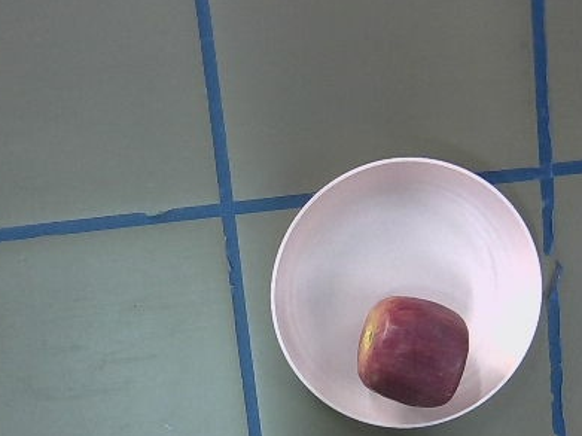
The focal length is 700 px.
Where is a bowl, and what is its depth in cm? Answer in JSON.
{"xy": [421, 228], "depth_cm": 51.2}
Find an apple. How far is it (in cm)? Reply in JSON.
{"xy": [414, 340], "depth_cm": 45.4}
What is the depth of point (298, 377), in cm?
50.4
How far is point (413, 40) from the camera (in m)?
0.497
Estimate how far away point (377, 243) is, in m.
0.514
